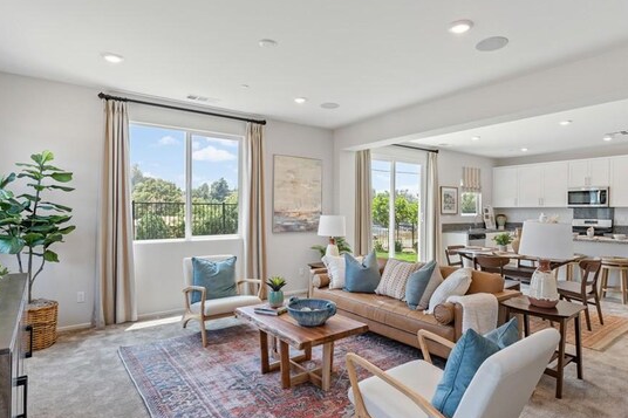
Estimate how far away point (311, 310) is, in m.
3.014
